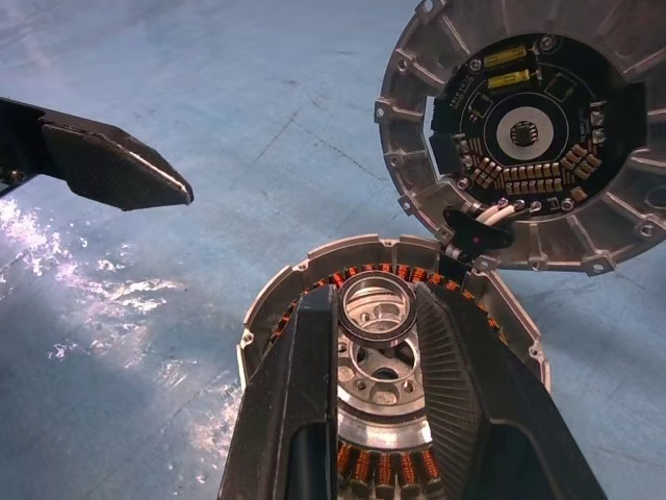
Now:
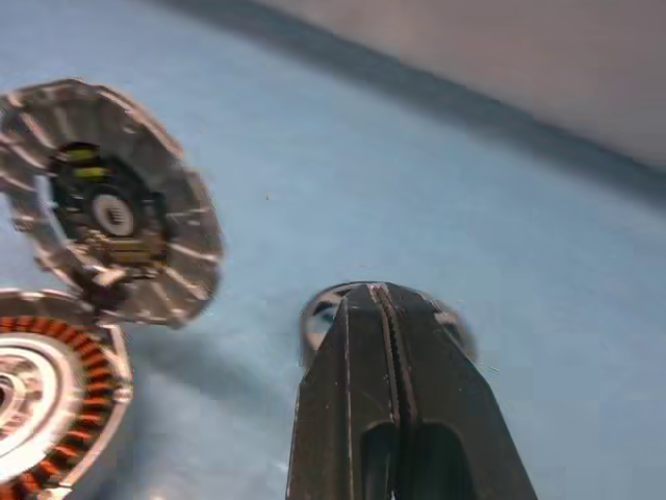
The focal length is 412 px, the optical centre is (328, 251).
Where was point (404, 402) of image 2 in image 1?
on the gripper
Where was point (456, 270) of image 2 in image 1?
out of view
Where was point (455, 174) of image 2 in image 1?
out of view
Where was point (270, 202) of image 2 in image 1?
hidden
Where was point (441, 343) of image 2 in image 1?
on the gripper
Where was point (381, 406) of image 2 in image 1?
on the gripper
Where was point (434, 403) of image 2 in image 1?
on the gripper
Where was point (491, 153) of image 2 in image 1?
out of view
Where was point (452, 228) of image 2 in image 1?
out of view
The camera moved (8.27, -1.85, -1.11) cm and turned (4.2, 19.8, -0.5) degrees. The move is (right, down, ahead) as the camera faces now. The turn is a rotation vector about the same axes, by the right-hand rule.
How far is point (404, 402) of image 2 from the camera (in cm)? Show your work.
In image 1: it moves with the camera, so can't triangulate
Depth ≈ 6.2 cm
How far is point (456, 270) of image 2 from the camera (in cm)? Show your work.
In image 1: out of view, so can't triangulate
Depth ≈ 28.6 cm
